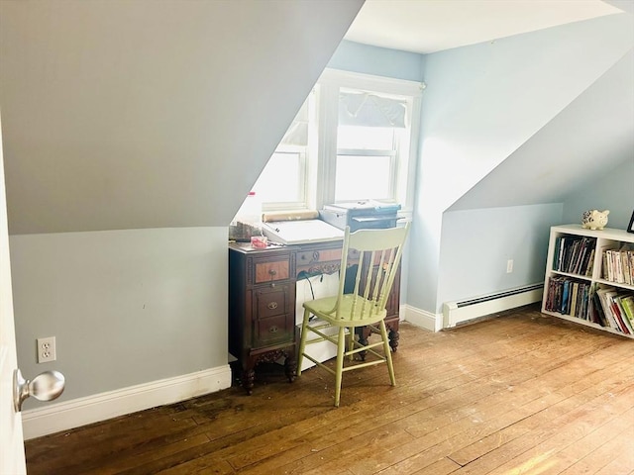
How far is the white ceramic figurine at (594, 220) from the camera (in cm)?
396.7
